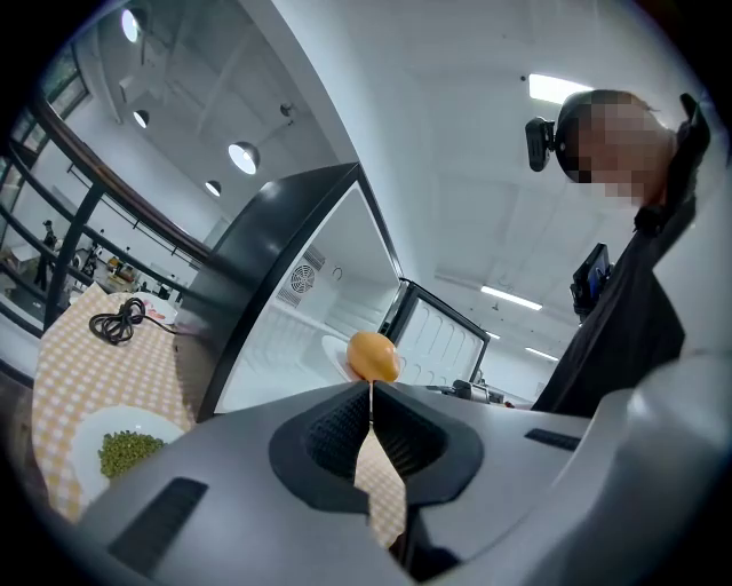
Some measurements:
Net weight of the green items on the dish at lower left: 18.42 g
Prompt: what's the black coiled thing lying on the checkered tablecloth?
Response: It's a coiled black cable.

Prompt: what is distance of the spot at pixel (x=374, y=356) to the camera
Response: About 23.7 centimeters

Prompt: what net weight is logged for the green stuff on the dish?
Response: 18.42 g

Prompt: Could you estimate how far the surface at (x=412, y=235) is from the camera?
Response: About 256.1 centimeters

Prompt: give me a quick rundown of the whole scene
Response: A gripper with black fingers is in front of a small black and white fridge, with a rounded orange item at its fingertips. To the left is a table with a yellow and white checkered cloth and a dish of small green items. A person in dark clothes with head-mounted gear stands on the right, in a bright white room with ceiling lights.

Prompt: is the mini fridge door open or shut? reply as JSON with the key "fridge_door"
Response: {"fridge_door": "open"}

Prompt: Is the distance from the camera to the surface at (x=492, y=161) smaller than the distance from the camera to the surface at (x=511, y=240)?
Response: Yes

